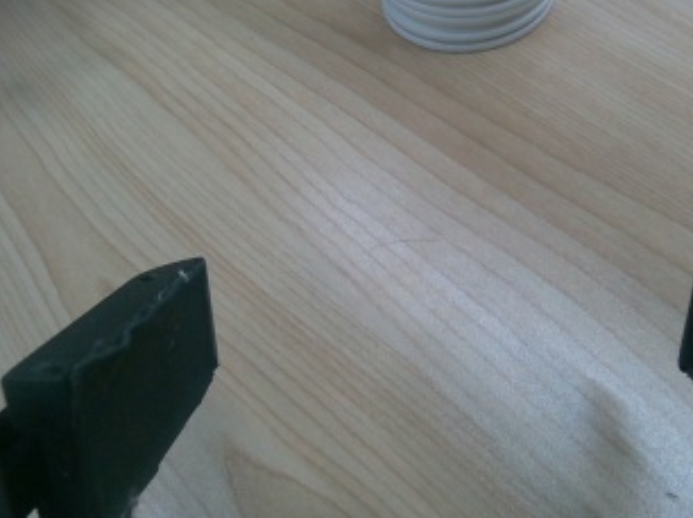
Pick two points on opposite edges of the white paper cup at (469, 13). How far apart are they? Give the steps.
Real size ≈ 6.5 cm
Endpoints: (383, 13), (546, 13)
Size in the image = 546 - 383 = 163 px
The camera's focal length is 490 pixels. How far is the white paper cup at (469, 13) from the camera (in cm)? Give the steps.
Distance from the camera = focal length · real size / size in the image = 490 · 6.5 / 163 = 19.5 cm
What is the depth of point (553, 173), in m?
0.162
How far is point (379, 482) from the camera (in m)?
0.122
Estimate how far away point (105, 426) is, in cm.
6.1
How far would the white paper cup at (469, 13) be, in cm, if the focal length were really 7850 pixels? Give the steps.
Distance from the camera = focal length · real size / size in the image = 7850 · 6.5 / 163 = 313.0 cm
